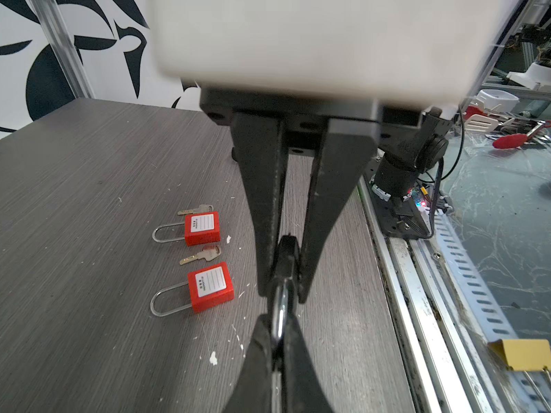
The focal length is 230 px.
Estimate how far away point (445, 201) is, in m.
0.42
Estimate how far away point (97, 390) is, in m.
0.20
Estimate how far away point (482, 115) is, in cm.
65.6
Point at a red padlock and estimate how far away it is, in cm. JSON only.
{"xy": [201, 224], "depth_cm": 32.0}
